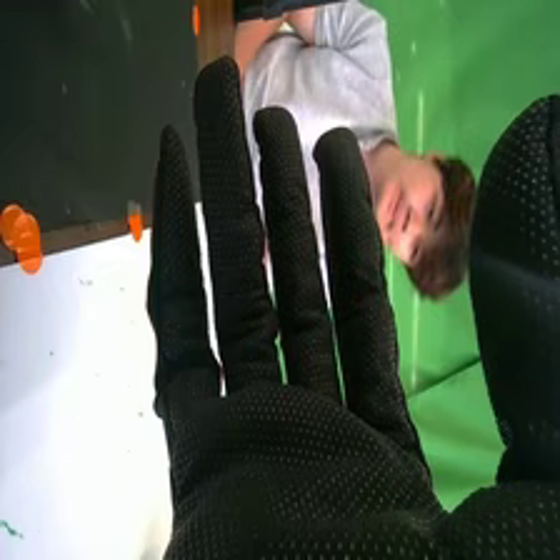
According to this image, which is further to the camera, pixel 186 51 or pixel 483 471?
pixel 483 471

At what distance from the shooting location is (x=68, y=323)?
171 millimetres

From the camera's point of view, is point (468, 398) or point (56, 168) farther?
point (468, 398)

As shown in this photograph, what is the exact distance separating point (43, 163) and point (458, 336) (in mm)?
1535

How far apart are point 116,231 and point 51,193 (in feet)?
0.16

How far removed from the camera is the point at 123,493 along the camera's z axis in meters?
0.21

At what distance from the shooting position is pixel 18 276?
0.472ft

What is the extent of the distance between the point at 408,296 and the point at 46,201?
142.9 cm

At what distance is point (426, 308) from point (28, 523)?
1464 millimetres

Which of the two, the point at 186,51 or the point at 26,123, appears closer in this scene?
the point at 26,123

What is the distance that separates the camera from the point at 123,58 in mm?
218

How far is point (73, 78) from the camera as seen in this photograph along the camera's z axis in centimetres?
17.6

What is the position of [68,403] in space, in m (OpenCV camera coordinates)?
(-0.130, 0.043, 0.170)

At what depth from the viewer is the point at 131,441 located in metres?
0.22

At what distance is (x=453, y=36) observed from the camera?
1.10 metres

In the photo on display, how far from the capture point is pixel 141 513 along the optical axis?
0.23m

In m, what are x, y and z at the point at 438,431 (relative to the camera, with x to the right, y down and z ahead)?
(0.827, 0.457, 1.486)

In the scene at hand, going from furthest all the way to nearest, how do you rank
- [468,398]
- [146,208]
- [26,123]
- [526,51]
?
[468,398] > [526,51] > [146,208] > [26,123]

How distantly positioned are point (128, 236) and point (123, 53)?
0.08 metres

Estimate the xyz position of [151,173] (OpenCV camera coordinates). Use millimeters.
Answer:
(-117, -52, 251)

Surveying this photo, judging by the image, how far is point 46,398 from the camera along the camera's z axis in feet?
0.52

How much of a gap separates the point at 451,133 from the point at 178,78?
1.15 metres

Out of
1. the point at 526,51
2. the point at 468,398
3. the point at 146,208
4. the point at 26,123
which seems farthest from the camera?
the point at 468,398
